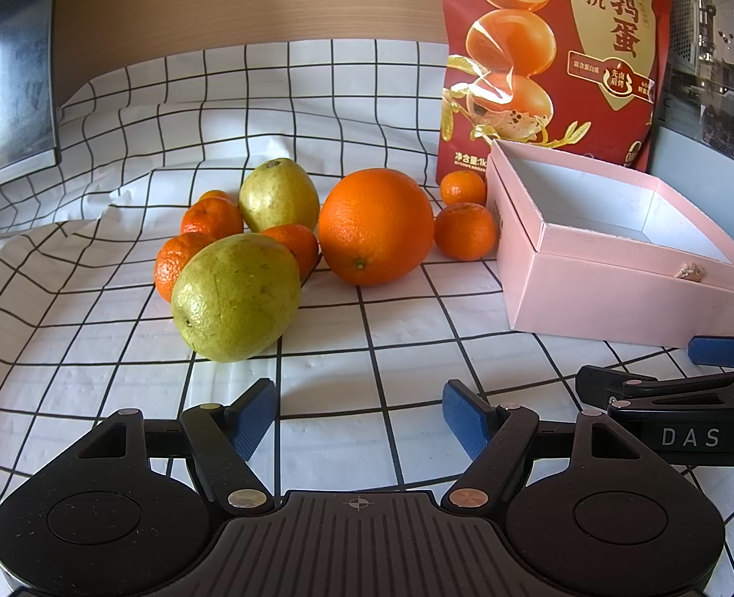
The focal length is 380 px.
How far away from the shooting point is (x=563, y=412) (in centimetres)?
15.6

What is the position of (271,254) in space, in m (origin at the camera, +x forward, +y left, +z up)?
(0.169, 0.044, 0.020)

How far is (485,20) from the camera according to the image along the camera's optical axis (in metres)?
0.266

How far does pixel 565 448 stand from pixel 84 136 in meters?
0.461

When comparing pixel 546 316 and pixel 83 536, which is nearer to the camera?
pixel 83 536

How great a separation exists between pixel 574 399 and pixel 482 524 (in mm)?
138

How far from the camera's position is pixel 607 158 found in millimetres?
308

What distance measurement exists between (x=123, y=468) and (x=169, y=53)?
426mm

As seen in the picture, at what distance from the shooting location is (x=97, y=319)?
0.203 m

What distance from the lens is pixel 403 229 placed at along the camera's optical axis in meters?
0.203

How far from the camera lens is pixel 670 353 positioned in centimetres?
18.3

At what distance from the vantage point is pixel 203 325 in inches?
5.84

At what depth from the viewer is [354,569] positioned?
4.4cm

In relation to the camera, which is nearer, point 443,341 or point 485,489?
point 485,489

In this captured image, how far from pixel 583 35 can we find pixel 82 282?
492 millimetres

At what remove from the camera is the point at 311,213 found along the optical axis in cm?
25.8

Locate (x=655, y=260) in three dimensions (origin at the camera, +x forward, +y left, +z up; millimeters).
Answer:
(158, -156, 20)

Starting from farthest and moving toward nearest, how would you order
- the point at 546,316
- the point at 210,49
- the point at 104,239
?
the point at 210,49
the point at 104,239
the point at 546,316

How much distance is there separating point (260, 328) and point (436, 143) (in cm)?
32.8

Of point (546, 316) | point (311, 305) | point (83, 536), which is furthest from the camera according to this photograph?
point (311, 305)

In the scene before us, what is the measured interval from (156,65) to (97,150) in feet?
0.378

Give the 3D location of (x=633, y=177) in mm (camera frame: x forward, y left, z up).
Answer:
(299, -273, 123)

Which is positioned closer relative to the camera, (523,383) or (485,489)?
(485,489)
